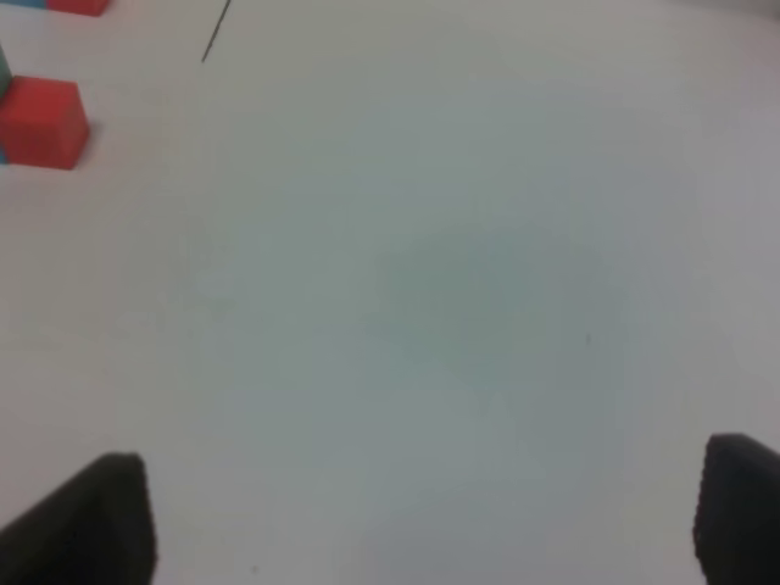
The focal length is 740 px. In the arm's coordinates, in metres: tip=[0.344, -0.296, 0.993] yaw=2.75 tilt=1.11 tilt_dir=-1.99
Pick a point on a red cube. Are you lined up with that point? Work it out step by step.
Red cube: at (43, 118)
Going straight down, the gripper lands: below the image
Gap right in the image ≈ -0.194 m
Gap up in the image ≈ 0.325 m
Image right, in the arm's axes = (cos(yaw), sin(yaw)) = (cos(2.75), sin(2.75)) = (-0.924, 0.382)
Image up, in the arm's axes = (-sin(yaw), cos(yaw)) = (-0.382, -0.924)
Move = gap right · image right + gap up · image up = -0.194 · (-0.924, 0.382) + 0.325 · (-0.382, -0.924) = (0.055, -0.374) m
Target = tip + move = (0.344, -0.296) + (0.055, -0.374) = (0.399, -0.670) m
Distance to move = √(0.055² + (-0.374)²) = 0.378 m
Lined up (within 0.02 m)? 0.378 ≥ 0.02, so no
